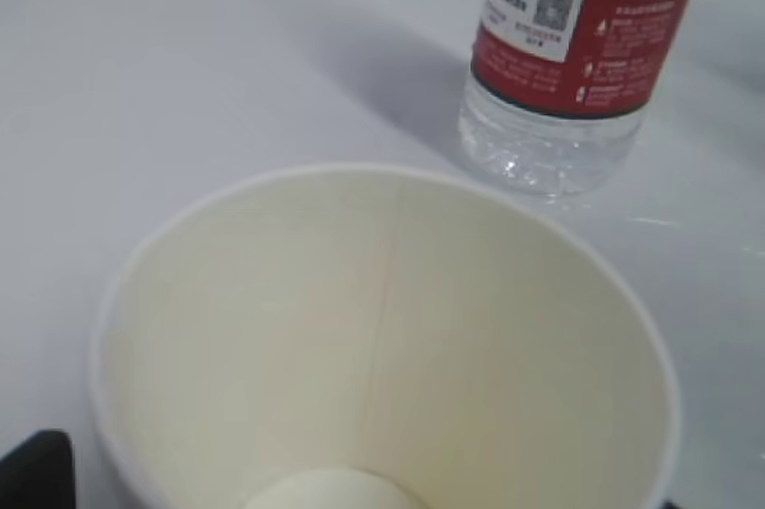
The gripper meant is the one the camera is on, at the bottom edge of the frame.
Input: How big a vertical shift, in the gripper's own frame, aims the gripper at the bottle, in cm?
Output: 6.9 up
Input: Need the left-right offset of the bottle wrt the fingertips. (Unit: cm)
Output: 8.0 to the right
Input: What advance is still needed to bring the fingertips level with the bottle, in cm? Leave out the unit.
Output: 13.2
